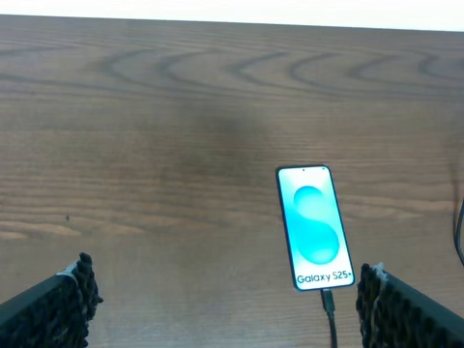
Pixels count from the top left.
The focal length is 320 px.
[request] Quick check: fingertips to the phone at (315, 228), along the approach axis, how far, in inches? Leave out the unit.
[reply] 10.1
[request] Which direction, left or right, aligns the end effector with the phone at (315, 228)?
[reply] right
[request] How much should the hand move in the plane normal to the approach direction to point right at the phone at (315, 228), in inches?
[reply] right: 4.2 and down: 6.4
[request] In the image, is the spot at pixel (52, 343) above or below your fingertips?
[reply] below
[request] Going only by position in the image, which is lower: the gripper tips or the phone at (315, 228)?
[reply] the gripper tips
